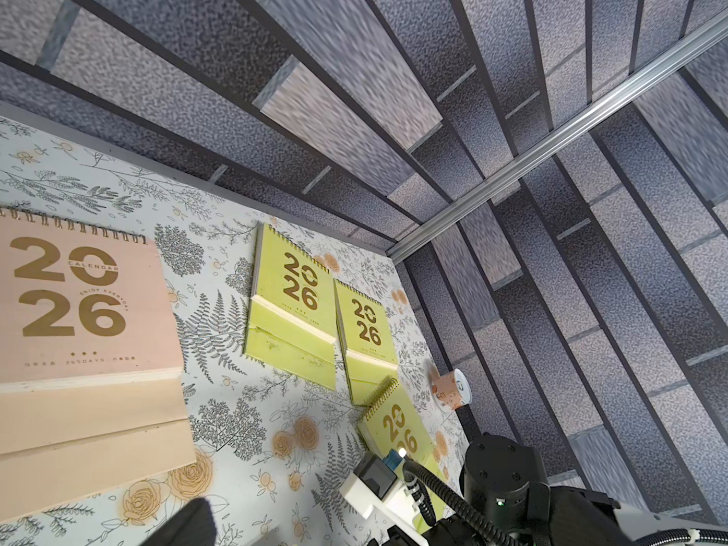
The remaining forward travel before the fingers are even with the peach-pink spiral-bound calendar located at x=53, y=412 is 12.9 centimetres.
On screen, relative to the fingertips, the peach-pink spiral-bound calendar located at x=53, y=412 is higher.
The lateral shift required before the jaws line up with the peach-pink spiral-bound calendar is 23.1 centimetres left.
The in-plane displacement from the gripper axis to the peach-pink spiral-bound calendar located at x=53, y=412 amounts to 23.1 centimetres left and 8.3 centimetres down.
